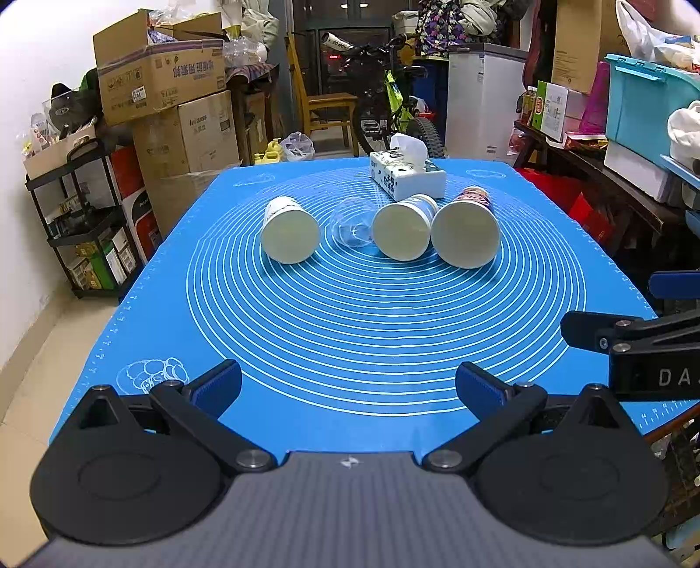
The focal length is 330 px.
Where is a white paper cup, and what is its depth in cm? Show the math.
Location: (290, 235)
Edges: (262, 225), (319, 236)
Size in pixels = sqrt((319 - 262)^2 + (236 - 225)^2) = 58 px
Actual size: about 6.7 cm
Distance from the camera = focal length * actual size / size in pixels = 330 * 6.7 / 58 = 38.1 cm
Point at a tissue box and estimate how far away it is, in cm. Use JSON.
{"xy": [397, 176], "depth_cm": 48.0}
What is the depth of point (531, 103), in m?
1.050
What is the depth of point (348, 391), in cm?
24.9
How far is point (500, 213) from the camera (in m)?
0.483
